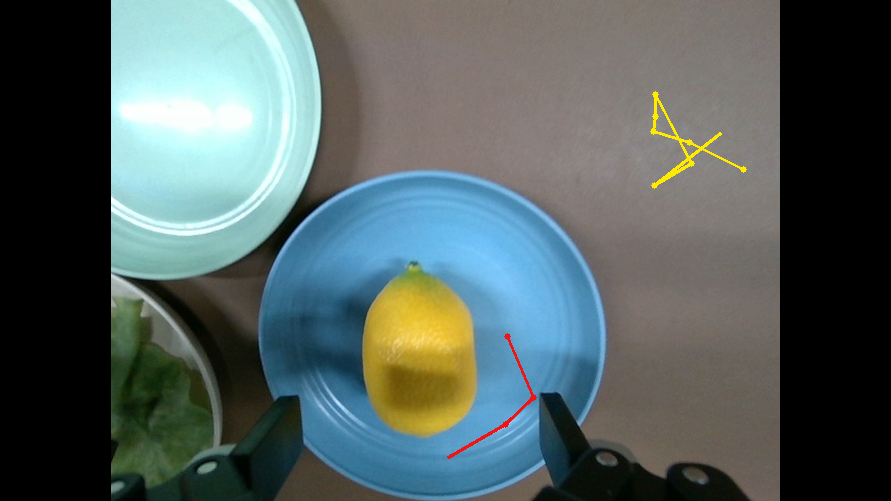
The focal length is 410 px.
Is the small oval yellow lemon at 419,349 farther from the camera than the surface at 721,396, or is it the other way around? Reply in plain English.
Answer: It's the surface at 721,396.
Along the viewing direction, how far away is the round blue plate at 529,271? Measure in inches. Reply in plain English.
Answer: I'd say 9.3 inches.
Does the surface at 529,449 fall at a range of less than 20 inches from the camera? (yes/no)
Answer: Yes
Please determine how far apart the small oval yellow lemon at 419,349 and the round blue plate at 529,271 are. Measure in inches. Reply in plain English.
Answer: Close to 3.3 inches.
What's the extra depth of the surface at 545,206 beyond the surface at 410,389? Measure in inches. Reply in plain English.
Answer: Looks like 1.9 inches.
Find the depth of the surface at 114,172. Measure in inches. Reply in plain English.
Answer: Its depth is about 9.5 inches.
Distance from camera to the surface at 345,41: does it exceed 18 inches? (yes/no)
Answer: No
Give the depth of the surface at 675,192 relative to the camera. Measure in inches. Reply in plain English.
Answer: It's roughly 9.3 inches from the lens.
